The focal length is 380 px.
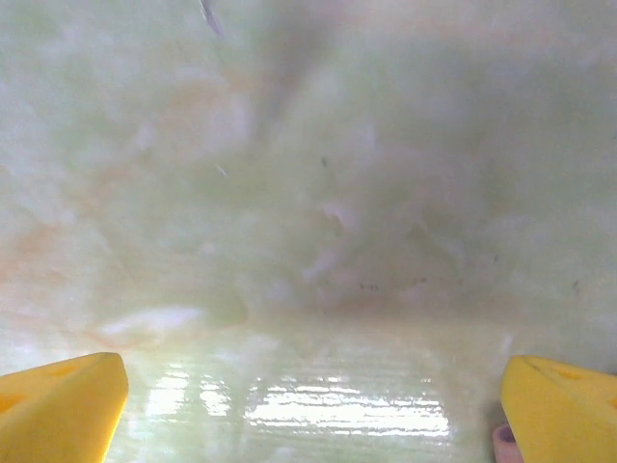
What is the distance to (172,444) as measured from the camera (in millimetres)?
120

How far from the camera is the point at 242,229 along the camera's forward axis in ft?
0.369

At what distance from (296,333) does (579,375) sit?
7.2 centimetres

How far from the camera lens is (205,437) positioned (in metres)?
0.120

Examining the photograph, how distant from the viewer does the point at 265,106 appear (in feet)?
0.356

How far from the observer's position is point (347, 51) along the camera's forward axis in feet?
0.354

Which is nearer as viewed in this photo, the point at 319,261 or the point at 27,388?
the point at 27,388

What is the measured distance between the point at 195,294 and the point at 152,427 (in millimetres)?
46

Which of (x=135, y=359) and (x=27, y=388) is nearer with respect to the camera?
(x=27, y=388)

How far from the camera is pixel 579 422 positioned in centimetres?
6.6

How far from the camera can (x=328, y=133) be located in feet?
0.362

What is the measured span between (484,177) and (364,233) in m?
0.040

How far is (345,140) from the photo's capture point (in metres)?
0.111

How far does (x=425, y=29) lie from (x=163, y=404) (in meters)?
0.138

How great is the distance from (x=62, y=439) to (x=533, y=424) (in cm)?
9.5

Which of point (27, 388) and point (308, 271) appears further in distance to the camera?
point (308, 271)

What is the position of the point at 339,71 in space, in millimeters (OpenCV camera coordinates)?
(9, -46, 108)

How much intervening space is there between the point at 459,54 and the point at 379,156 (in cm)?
3.7

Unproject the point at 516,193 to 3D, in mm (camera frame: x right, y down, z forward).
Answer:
(64, -12, 116)

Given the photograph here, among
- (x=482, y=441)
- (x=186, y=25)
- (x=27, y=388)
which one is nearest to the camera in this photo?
(x=27, y=388)

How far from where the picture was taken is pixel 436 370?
12.2cm

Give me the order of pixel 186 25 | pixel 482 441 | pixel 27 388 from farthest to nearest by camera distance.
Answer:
pixel 482 441, pixel 186 25, pixel 27 388

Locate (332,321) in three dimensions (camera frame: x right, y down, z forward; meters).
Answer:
(0.007, 0.028, 0.118)
